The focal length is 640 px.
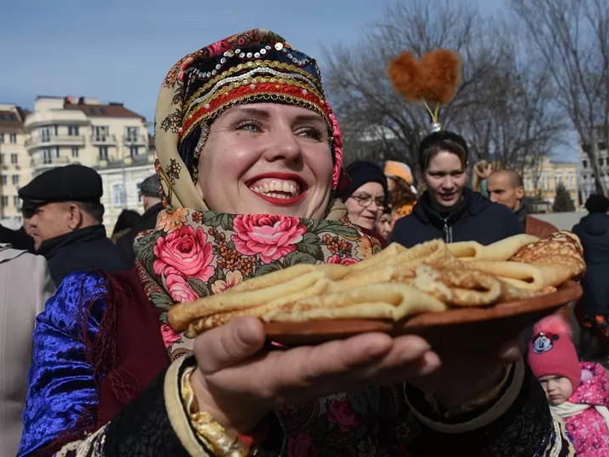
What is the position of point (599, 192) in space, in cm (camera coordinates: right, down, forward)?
(1025, -127, 2238)

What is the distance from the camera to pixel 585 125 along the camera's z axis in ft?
74.3

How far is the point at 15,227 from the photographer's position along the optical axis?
41.0 meters

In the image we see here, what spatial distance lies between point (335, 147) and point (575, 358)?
252 centimetres

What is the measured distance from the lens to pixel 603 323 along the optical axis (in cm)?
871

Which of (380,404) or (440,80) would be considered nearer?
(380,404)

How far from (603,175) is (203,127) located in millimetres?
25683

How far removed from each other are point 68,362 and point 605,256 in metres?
8.60

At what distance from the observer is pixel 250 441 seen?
1.18m

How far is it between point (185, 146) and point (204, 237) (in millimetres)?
342

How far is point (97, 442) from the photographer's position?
130cm

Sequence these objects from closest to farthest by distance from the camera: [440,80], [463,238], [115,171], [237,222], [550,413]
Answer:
[550,413] → [237,222] → [463,238] → [440,80] → [115,171]

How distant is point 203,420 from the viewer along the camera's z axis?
3.79 feet

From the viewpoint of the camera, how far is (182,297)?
1698 millimetres

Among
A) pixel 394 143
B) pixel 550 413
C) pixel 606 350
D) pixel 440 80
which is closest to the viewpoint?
pixel 550 413

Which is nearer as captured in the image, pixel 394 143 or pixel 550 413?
pixel 550 413

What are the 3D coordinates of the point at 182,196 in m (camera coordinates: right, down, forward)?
(-0.37, -0.10, 1.95)

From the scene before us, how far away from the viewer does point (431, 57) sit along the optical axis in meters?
6.52

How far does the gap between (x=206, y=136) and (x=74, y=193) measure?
286cm

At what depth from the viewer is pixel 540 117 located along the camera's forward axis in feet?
79.4

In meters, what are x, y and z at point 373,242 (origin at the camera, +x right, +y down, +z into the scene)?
(0.21, 0.04, 1.98)

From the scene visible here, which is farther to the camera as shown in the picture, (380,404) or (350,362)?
(380,404)

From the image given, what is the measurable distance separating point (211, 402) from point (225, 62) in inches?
42.9
